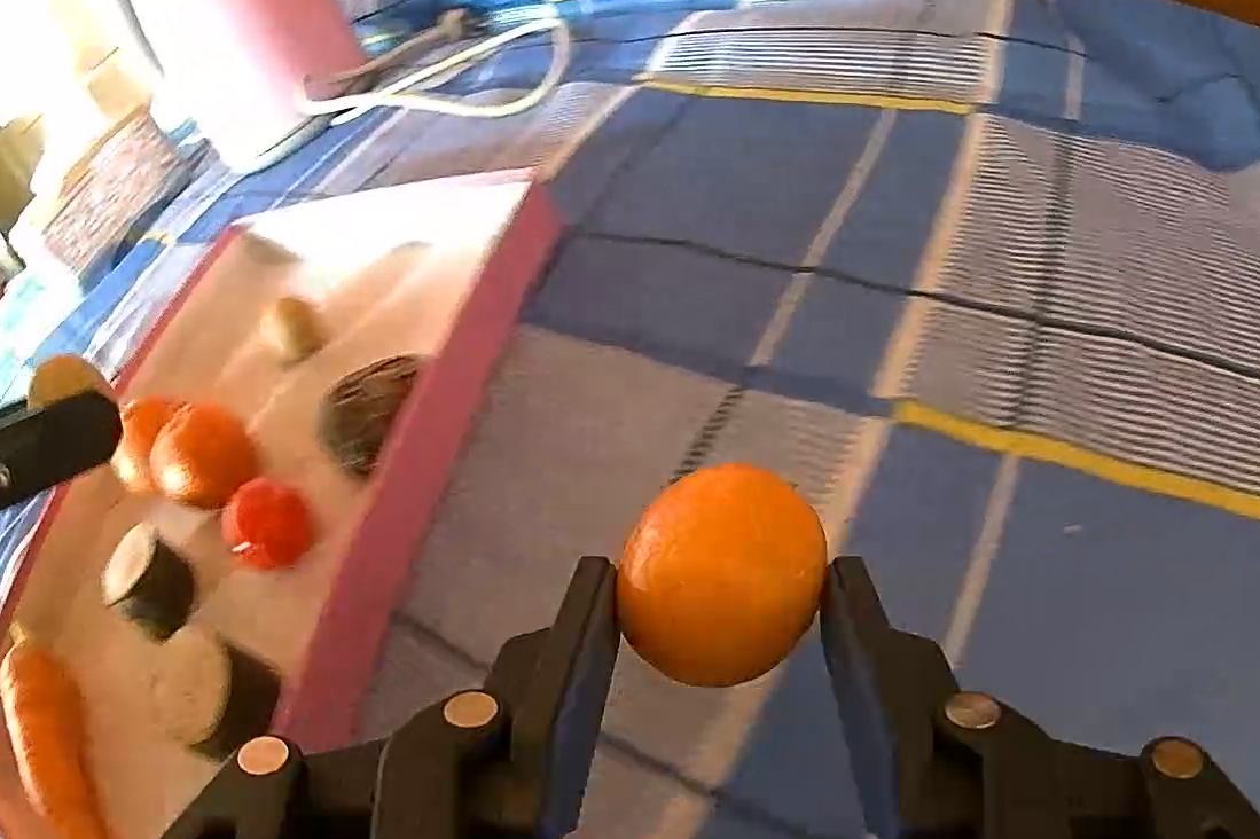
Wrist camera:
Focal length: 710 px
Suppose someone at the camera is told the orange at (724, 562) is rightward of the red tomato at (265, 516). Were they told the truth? yes
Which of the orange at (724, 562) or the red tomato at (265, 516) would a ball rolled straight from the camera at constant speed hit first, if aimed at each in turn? the orange
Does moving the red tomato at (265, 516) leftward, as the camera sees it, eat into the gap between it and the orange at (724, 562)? no
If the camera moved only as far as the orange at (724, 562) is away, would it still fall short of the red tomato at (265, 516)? yes
